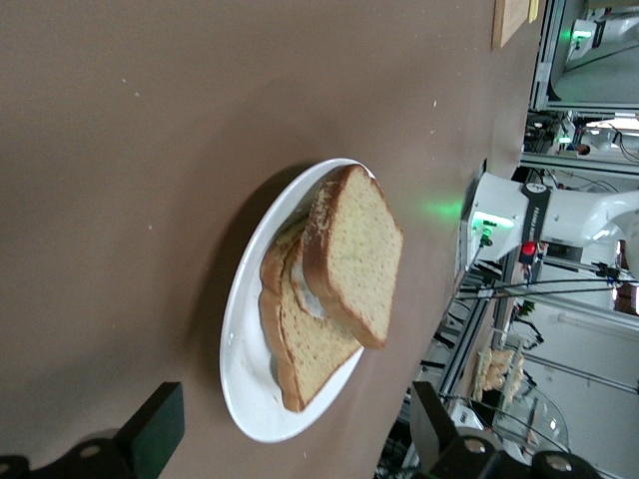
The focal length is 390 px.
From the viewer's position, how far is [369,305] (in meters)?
0.30

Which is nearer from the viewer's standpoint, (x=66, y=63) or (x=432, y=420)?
(x=432, y=420)

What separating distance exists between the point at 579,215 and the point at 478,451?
78.3 cm

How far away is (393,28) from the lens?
1.211 feet

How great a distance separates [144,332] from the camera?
205 millimetres

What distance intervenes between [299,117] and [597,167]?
138.8 cm

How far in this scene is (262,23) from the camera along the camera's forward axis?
0.752 feet

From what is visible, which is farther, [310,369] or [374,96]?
[374,96]

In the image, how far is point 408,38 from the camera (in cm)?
40.1

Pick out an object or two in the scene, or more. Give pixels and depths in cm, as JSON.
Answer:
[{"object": "plate", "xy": [245, 385], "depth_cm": 26.2}, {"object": "top slice", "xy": [354, 254], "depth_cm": 27.1}]

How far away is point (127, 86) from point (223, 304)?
0.14m

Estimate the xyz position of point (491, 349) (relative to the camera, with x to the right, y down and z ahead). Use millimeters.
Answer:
(753, 472, 1713)

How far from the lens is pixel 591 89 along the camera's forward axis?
1.94 metres

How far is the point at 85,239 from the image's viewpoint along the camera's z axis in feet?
0.56

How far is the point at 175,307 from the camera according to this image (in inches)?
8.62

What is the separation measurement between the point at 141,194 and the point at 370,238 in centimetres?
16.6

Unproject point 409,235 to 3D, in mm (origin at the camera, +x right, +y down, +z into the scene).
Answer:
(122, -13, 544)

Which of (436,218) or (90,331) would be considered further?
(436,218)
